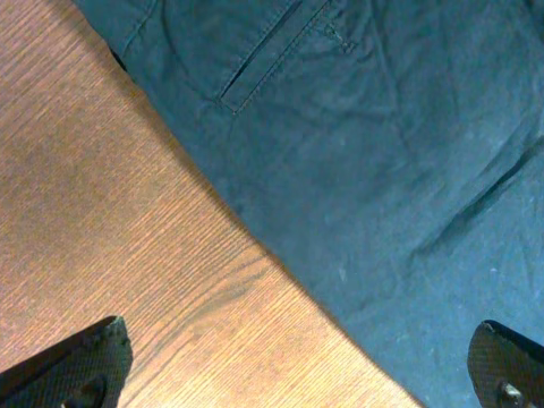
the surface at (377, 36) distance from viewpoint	8.7 in
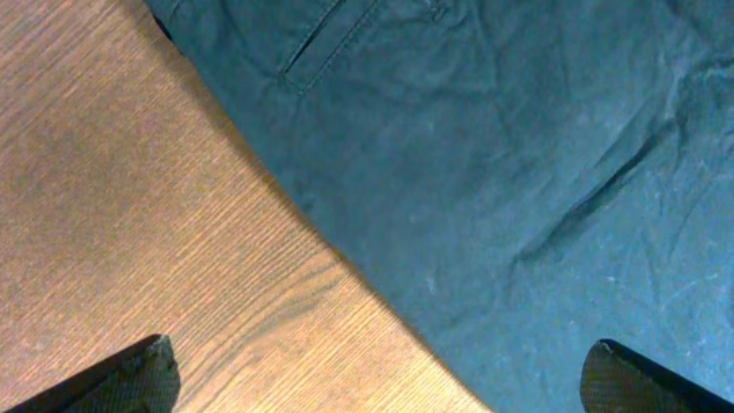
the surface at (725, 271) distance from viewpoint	10.2 in
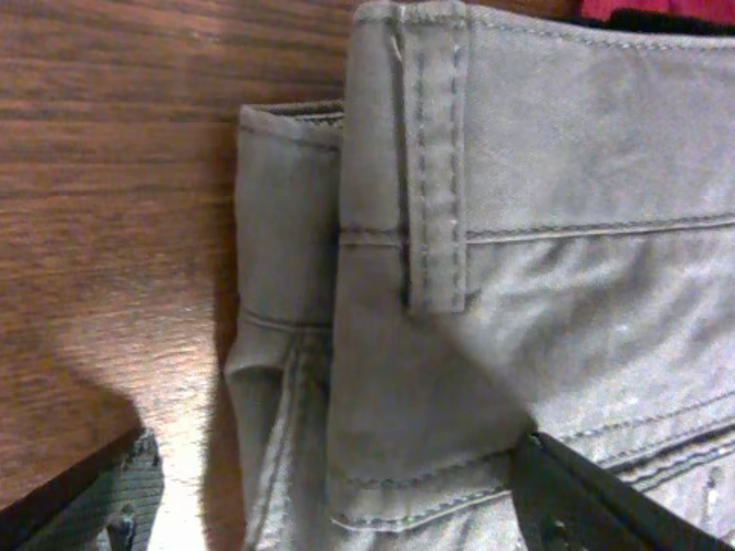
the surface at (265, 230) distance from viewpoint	3.6 in
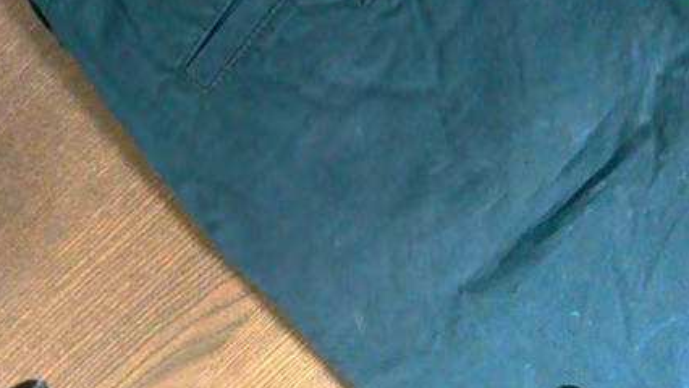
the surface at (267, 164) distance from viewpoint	8.9 in
